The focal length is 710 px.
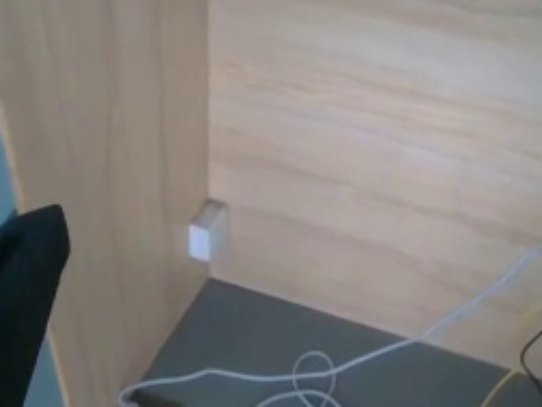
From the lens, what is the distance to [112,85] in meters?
0.904

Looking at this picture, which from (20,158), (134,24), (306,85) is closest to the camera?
(20,158)

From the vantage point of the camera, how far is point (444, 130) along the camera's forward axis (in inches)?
42.80

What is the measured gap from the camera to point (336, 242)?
4.250 ft

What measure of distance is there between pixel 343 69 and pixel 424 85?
0.125 metres

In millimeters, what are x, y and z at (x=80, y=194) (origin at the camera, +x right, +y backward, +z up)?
(-237, -906, 10)

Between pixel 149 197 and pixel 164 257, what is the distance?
16.0cm

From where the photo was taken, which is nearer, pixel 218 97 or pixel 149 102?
pixel 149 102

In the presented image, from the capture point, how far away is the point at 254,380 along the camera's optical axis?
1.284 meters

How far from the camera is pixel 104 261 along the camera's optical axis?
1015mm

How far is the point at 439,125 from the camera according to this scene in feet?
3.570

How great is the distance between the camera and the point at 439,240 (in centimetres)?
120.9

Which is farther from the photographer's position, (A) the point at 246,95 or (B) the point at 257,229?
(B) the point at 257,229

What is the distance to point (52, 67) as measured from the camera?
77.8cm

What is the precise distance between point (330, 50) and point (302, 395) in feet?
1.965

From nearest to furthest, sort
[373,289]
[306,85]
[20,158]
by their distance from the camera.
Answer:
[20,158] < [306,85] < [373,289]

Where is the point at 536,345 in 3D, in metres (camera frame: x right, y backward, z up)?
(0.478, -1.253, -0.255)

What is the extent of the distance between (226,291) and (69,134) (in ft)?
2.163

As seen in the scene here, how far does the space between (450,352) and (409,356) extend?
0.080m

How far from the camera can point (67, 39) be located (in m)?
0.789

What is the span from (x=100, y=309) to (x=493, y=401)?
0.709 meters

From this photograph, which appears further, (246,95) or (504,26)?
(246,95)

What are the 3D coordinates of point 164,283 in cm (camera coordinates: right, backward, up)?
(-18.5, -125.4, -14.1)
